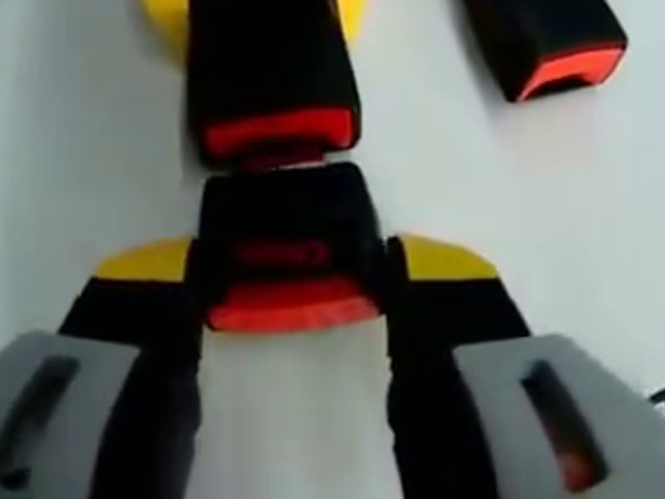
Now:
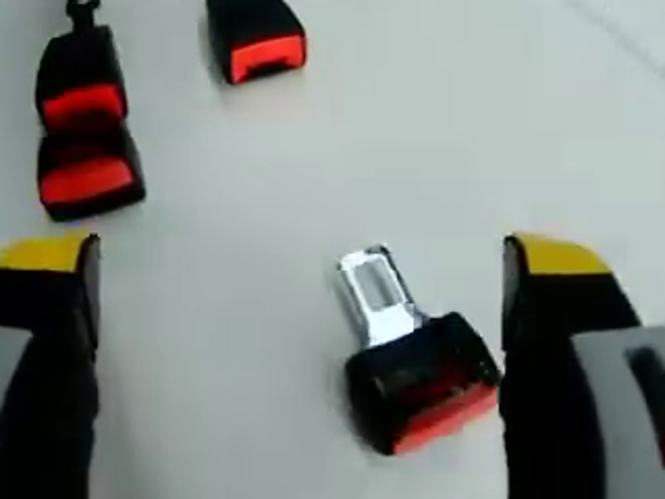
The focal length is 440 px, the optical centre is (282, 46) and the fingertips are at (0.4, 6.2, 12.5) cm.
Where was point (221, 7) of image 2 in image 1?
out of view
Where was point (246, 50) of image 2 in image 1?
[554, 63]
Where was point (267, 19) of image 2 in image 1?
[568, 7]
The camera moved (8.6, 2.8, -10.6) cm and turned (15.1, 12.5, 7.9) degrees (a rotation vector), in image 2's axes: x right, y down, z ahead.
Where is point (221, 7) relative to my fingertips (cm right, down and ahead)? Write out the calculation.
In image 1: out of view, so can't triangulate
Depth ≈ 27.8 cm
Right of the camera = (x − centre x) × depth / focal length = (221 − 282) × 27.8 / 440 = -3.9 cm
Down from the camera = (y − centre y) × depth / focal length = (7 − 46) × 27.8 / 440 = -2.5 cm
From the fingertips = (right, down, depth) − fingertips = (-3.9, -2.5, 27.8) − (0.4, 6.2, 12.5) = (-4.3, -8.7, 15.3) cm
Would closing now pinch that exact spot? no
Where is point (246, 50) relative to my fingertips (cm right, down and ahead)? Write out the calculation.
In image 1: (554, 63)
Lens distortion: too large to triangulate
Depth ≈ 25.0 cm
Right of the camera = (x − centre x) × depth / focal length = (246 − 282) × 25.0 / 440 = -2.0 cm
Down from the camera = (y − centre y) × depth / focal length = (50 − 46) × 25.0 / 440 = 0.2 cm
From the fingertips = (right, down, depth) − fingertips = (-2.0, 0.2, 25.0) − (0.4, 6.2, 12.5) = (-2.4, -6.0, 12.5) cm
Would closing now pinch that exact spot? no
